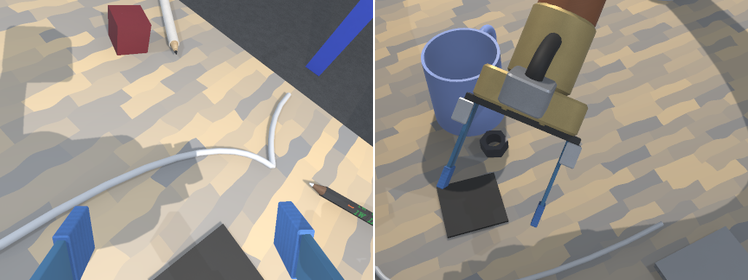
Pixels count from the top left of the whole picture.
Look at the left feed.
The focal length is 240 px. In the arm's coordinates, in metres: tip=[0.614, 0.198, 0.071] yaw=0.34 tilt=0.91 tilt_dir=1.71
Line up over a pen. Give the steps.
Pen: pixel (169, 25)
Spot straight below the gripper: (163, 247)
Error right in the image ≈ 0.000 m
Error up in the image ≈ 0.218 m
Image right, in the arm's axes = (cos(yaw), sin(yaw)) = (cos(0.34), sin(0.34)) = (0.943, 0.333)
Image up, in the arm's axes = (-sin(yaw), cos(yaw)) = (-0.333, 0.943)
Move = error right × image right + error up × image up = 0.000 × (0.943, 0.333) + 0.218 × (-0.333, 0.943) = (-0.073, 0.206) m
New position = tip + move = (0.614, 0.198) + (-0.073, 0.206) = (0.541, 0.404) m
Length of the move = √((-0.073)² + 0.206²) = 0.219 m
Lined up already (within 0.02 m)? 0.219 ≥ 0.02, so no
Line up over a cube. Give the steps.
Cube: pixel (128, 29)
Spot straight below the gripper: (163, 247)
Error right in the image ≈ -0.040 m
Error up in the image ≈ 0.172 m
Image right, in the arm's axes = (cos(yaw), sin(yaw)) = (cos(0.34), sin(0.34)) = (0.943, 0.333)
Image up, in the arm's axes = (-sin(yaw), cos(yaw)) = (-0.333, 0.943)
Move = error right × image right + error up × image up = -0.040 × (0.943, 0.333) + 0.172 × (-0.333, 0.943) = (-0.095, 0.149) m
New position = tip + move = (0.614, 0.198) + (-0.095, 0.149) = (0.519, 0.347) m
Length of the move = √((-0.095)² + 0.149²) = 0.177 m
Lined up already (within 0.02 m)? 0.177 ≥ 0.02, so no
